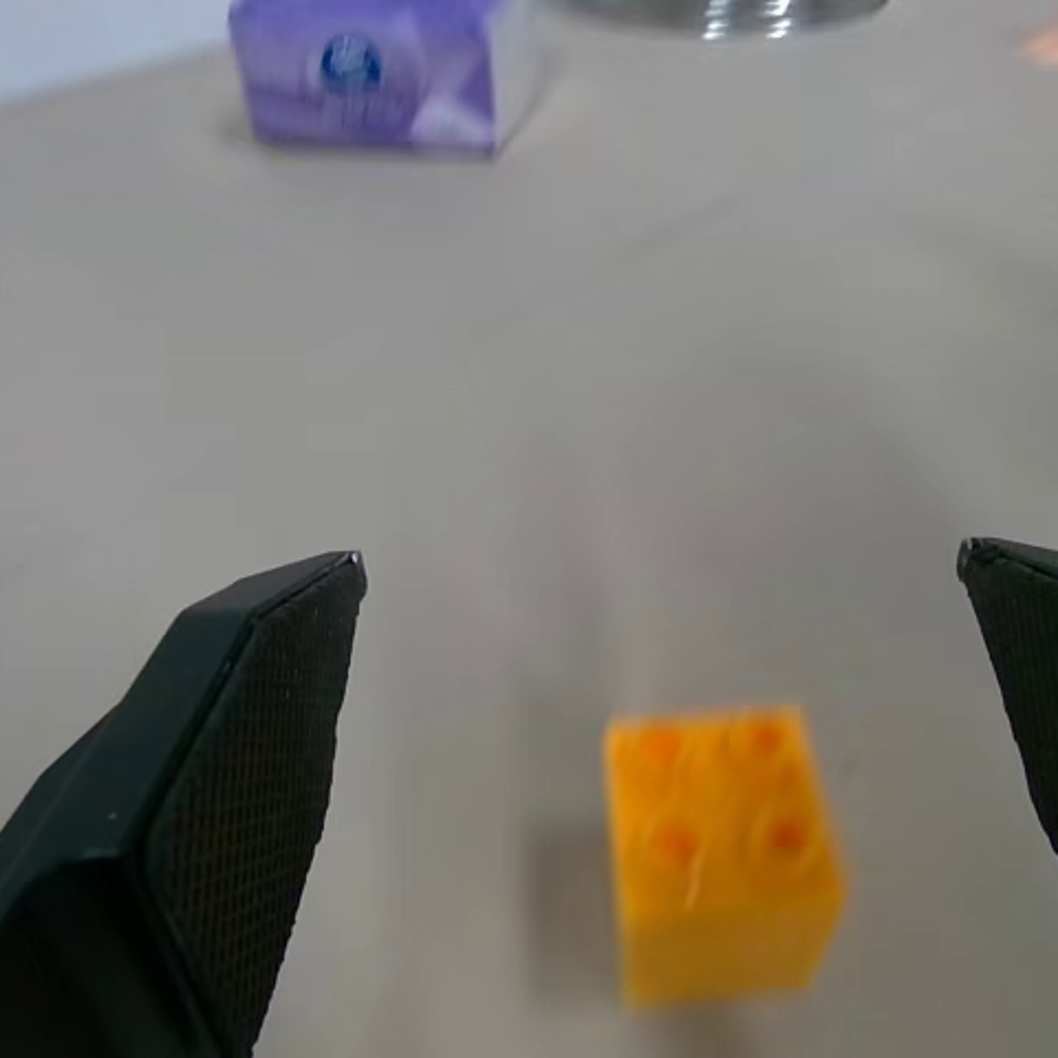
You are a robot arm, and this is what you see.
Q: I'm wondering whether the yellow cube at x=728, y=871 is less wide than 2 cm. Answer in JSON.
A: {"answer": false}
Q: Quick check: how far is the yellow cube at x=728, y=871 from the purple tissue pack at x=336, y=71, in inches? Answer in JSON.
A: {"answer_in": 14.7}
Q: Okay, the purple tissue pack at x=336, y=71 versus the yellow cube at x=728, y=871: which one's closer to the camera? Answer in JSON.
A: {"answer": "yellow cube"}
